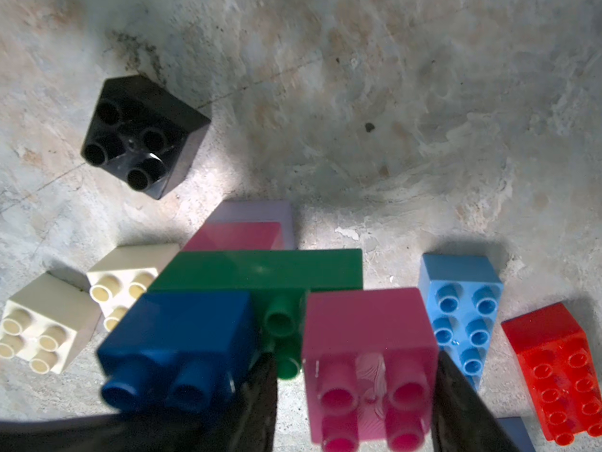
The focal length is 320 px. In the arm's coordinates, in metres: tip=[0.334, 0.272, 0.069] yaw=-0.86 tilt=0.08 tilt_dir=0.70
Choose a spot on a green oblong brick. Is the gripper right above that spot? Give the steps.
Green oblong brick: pixel (262, 268)
Spot straight below the gripper: (349, 368)
Offset right in the picture ≈ -0.027 m
Offset up in the picture ≈ 0.023 m
Picture right, in the arm's axes = (cos(yaw), sin(yaw)) = (cos(-0.86), sin(-0.86)) = (0.652, -0.758)
Picture up, in the arm's axes = (-sin(yaw), cos(yaw)) = (0.758, 0.652)
Move = offset right × picture right + offset up × picture up = -0.027 × (0.652, -0.758) + 0.023 × (0.758, 0.652) = (0.000, 0.035) m
New position = tip + move = (0.334, 0.272) + (0.000, 0.035) = (0.334, 0.307) m
Length of the move = √(0.000² + 0.035²) = 0.035 m
Lined up (within 0.02 m)? 0.035 ≥ 0.02, so no
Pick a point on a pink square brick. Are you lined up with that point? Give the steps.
Pink square brick: pixel (369, 339)
Spot straight below the gripper: (349, 368)
Offset right in the picture ≈ 0.004 m
Offset up in the picture ≈ 0.024 m
Picture right, in the arm's axes = (cos(yaw), sin(yaw)) = (cos(-0.86), sin(-0.86)) = (0.652, -0.758)
Picture up, in the arm's axes = (-sin(yaw), cos(yaw)) = (0.758, 0.652)
Move = offset right × picture right + offset up × picture up = 0.004 × (0.652, -0.758) + 0.024 × (0.758, 0.652) = (0.021, 0.013) m
New position = tip + move = (0.334, 0.272) + (0.021, 0.013) = (0.355, 0.285) m
Length of the move = √(0.021² + 0.013²) = 0.025 m
Lined up (within 0.02 m)? 0.025 ≥ 0.02, so no
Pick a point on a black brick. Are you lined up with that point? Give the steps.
Black brick: pixel (146, 136)
Spot straight below the gripper: (349, 368)
Offset right in the picture ≈ -0.071 m
Offset up in the picture ≈ 0.056 m
Picture right, in the arm's axes = (cos(yaw), sin(yaw)) = (cos(-0.86), sin(-0.86)) = (0.652, -0.758)
Picture up, in the arm's axes = (-sin(yaw), cos(yaw)) = (0.758, 0.652)
Move = offset right × picture right + offset up × picture up = -0.071 × (0.652, -0.758) + 0.056 × (0.758, 0.652) = (-0.004, 0.090) m
New position = tip + move = (0.334, 0.272) + (-0.004, 0.090) = (0.330, 0.362) m
Length of the move = √((-0.004)² + 0.090²) = 0.090 m
Lined up (within 0.02 m)? 0.090 ≥ 0.02, so no
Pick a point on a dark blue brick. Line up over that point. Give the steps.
Dark blue brick: pixel (178, 334)
Spot straight below the gripper: (349, 368)
Offset right in the picture ≈ -0.042 m
Offset up in the picture ≈ 0.022 m
Picture right, in the arm's axes = (cos(yaw), sin(yaw)) = (cos(-0.86), sin(-0.86)) = (0.652, -0.758)
Picture up, in the arm's axes = (-sin(yaw), cos(yaw)) = (0.758, 0.652)
Move = offset right × picture right + offset up × picture up = -0.042 × (0.652, -0.758) + 0.022 × (0.758, 0.652) = (-0.011, 0.046) m
New position = tip + move = (0.334, 0.272) + (-0.011, 0.046) = (0.323, 0.318) m
Length of the move = √((-0.011)² + 0.046²) = 0.047 m
Lined up before moving (within 0.02 m)? 0.047 ≥ 0.02, so no
